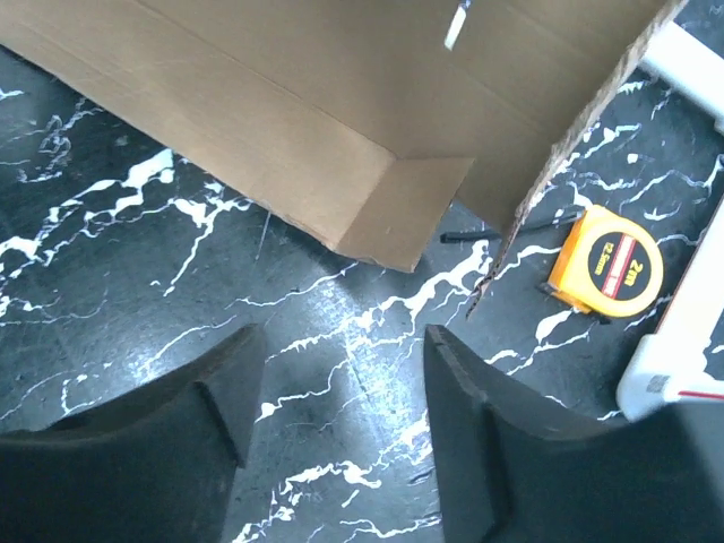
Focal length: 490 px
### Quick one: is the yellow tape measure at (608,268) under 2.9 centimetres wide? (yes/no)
No.

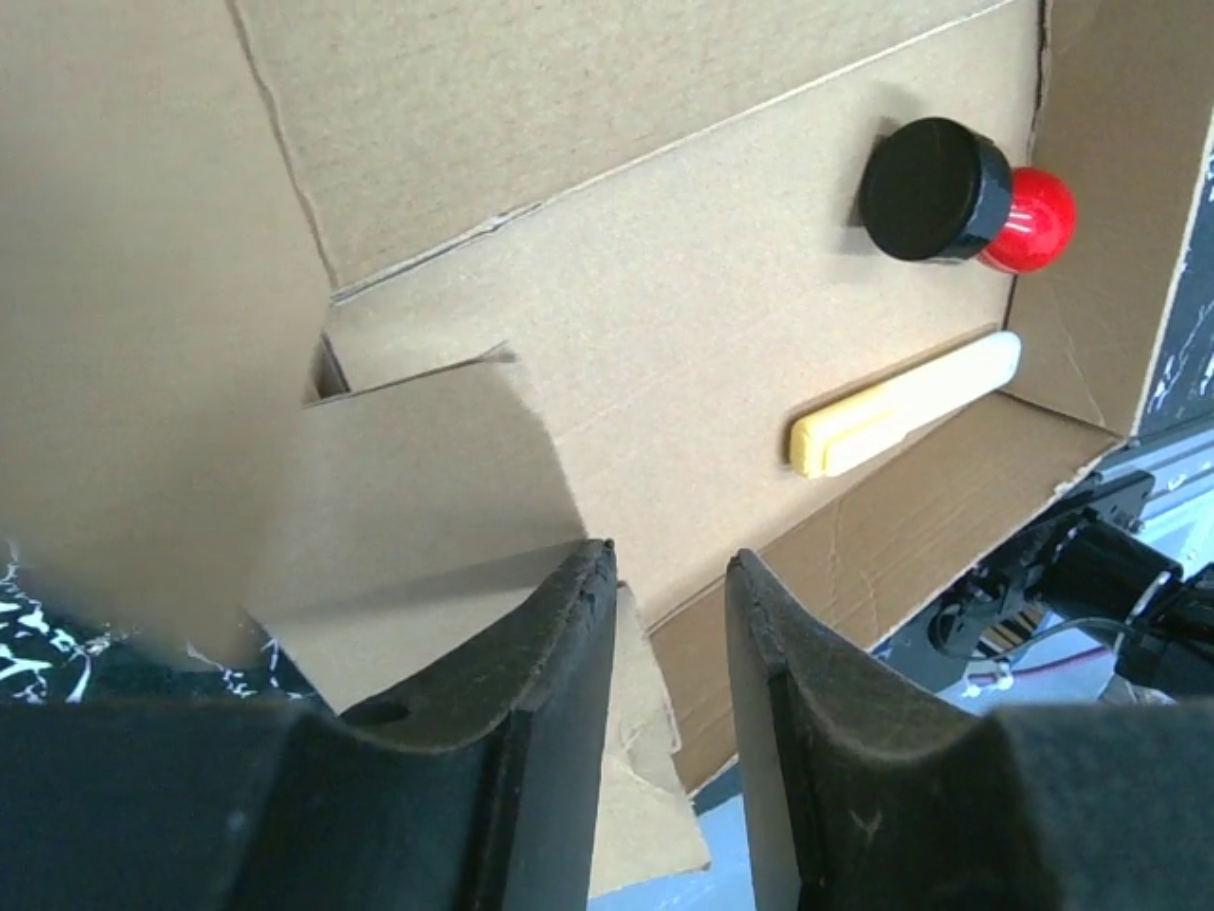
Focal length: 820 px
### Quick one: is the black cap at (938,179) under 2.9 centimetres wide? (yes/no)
No.

